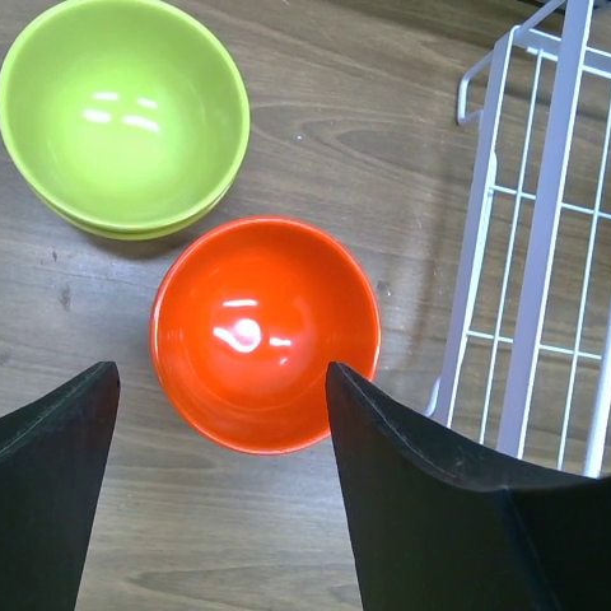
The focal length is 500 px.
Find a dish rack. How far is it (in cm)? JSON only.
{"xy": [577, 359], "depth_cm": 34.0}
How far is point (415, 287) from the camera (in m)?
0.320
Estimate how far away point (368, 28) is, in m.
0.317
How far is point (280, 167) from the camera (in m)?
0.306
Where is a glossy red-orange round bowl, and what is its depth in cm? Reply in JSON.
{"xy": [266, 299], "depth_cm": 27.1}
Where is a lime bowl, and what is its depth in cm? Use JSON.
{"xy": [125, 108], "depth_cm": 25.5}
